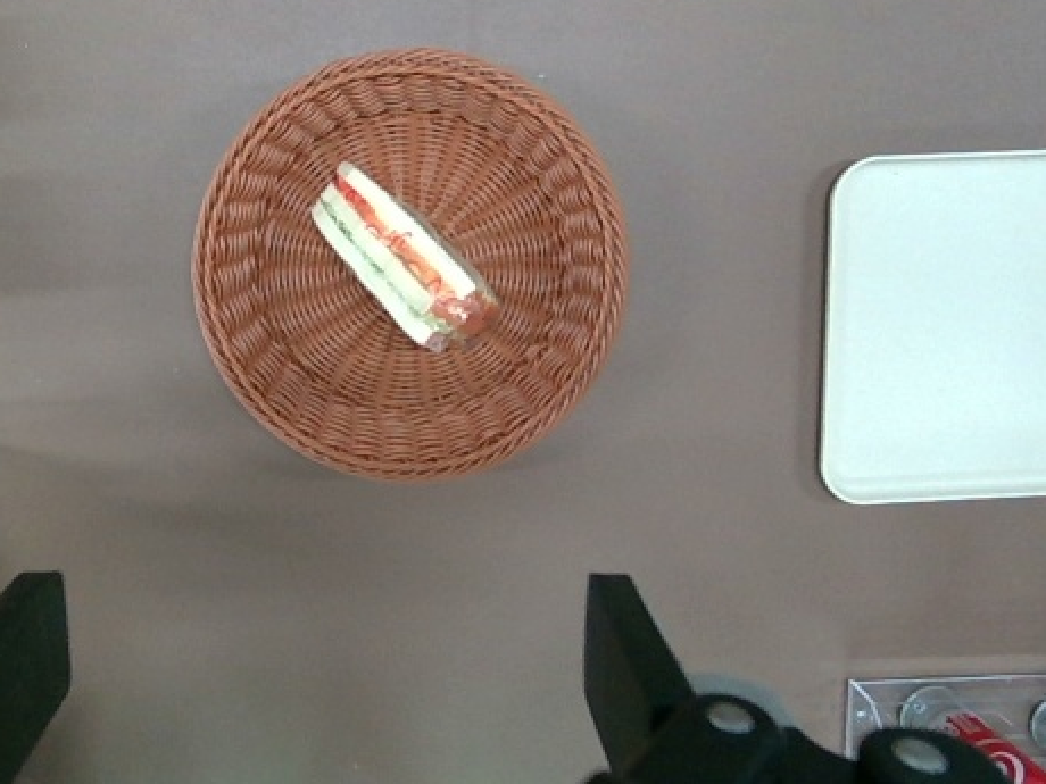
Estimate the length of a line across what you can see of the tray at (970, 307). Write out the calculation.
Actual span ≈ 25.2 cm
Edges: (970, 155), (970, 496)
Span in the image = 496 − 155 = 341 px
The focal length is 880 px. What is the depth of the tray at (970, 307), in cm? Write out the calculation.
Depth = focal length × actual span ÷ span in the image = 880 × 25.2 ÷ 341 = 65.0 cm
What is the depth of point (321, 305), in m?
0.612
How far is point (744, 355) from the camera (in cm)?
63.8
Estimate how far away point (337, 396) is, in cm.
61.5
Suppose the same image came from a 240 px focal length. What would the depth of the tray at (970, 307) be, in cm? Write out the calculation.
Depth = focal length × actual span ÷ span in the image = 240 × 25.2 ÷ 341 = 17.7 cm
